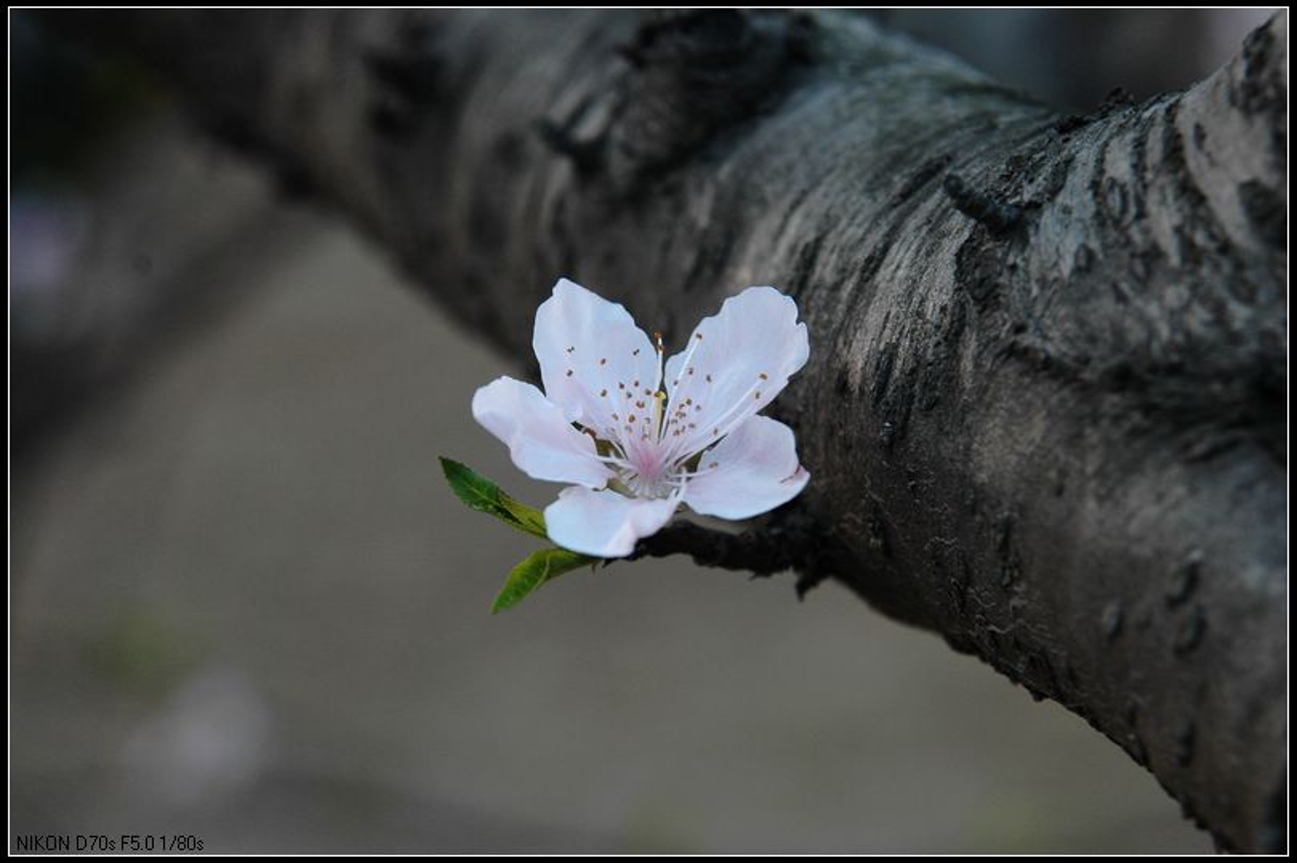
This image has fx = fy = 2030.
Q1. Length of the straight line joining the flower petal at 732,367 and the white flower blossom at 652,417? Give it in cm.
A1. Approximately 1.1 centimetres.

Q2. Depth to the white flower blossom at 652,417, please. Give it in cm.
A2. Approximately 22.1 centimetres.

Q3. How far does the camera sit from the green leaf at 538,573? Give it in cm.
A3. Approximately 20.7 centimetres.

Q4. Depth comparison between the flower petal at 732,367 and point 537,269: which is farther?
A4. Point 537,269.

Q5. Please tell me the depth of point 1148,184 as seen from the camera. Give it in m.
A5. Approximately 0.193 metres.

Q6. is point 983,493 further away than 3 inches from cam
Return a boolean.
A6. True

